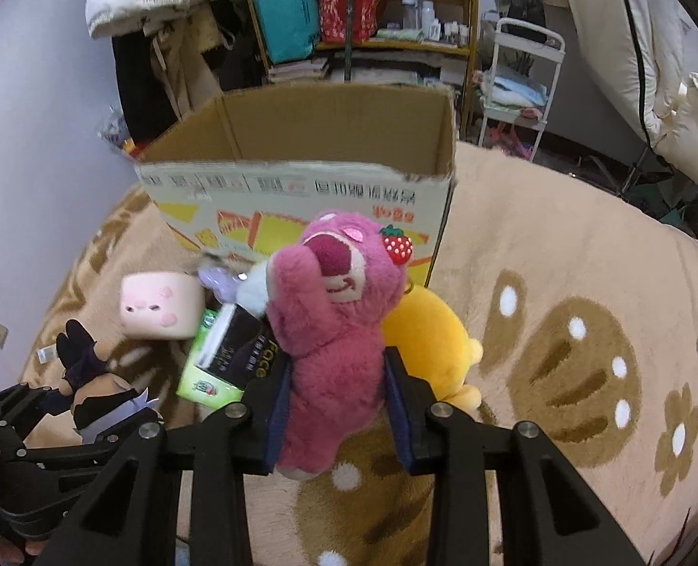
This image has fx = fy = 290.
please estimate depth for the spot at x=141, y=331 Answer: 7.2 in
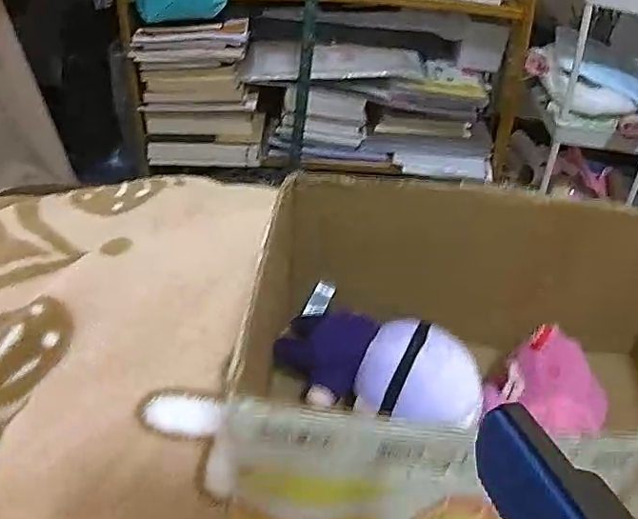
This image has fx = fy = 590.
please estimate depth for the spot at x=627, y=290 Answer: 12.4 in
